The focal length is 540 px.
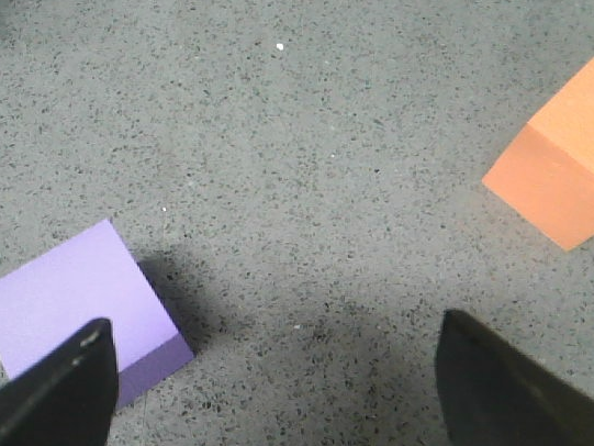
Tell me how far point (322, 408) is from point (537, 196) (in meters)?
0.15

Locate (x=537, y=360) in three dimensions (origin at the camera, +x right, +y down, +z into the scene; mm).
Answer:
(121, 69, 281)

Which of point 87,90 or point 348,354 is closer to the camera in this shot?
point 348,354

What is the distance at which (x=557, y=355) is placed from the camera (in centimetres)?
28.3

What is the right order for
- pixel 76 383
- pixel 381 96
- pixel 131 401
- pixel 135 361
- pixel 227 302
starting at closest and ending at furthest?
pixel 76 383
pixel 135 361
pixel 131 401
pixel 227 302
pixel 381 96

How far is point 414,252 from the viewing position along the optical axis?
0.978ft

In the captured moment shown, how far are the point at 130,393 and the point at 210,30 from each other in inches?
8.89

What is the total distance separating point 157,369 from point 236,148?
13.4cm

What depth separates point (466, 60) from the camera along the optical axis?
1.147ft

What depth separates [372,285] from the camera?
0.29 m

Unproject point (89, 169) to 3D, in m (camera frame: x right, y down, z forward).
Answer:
(-0.117, -0.030, 0.302)

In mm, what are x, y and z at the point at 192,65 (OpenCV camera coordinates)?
(-65, -99, 334)

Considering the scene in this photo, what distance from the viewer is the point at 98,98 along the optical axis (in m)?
0.32

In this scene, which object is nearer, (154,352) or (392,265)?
(154,352)

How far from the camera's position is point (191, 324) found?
0.27m

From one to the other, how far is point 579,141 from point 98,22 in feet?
0.94

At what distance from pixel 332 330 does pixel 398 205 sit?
81 millimetres

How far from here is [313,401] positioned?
26.5cm

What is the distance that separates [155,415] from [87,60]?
0.21 m

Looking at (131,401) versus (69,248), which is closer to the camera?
(69,248)

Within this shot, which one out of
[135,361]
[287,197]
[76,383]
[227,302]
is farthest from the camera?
[287,197]

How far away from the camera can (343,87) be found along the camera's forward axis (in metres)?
0.34

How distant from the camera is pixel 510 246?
0.994 feet
